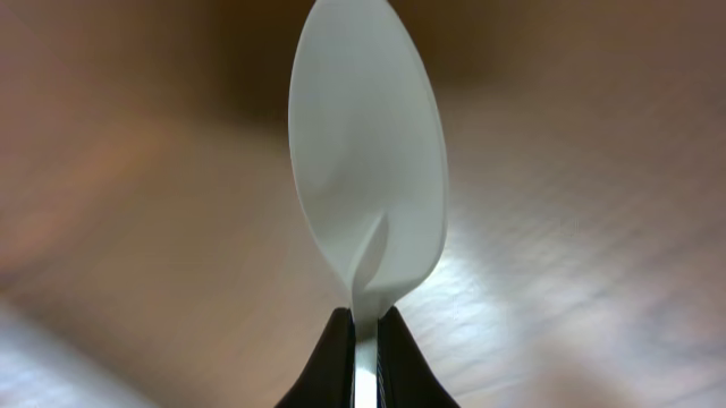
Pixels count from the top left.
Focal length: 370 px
| estimated depth of the point at <515, 305> | 6.1 in. |
| camera depth of the point at <238, 346> | 6.9 in. |
| direct distance the point at <69, 177>–the point at <635, 187> | 8.6 in. |
| the point at <650, 224> camera range | 5.4 in. |
| the point at <93, 271> to the point at <650, 224> dist | 9.1 in. |
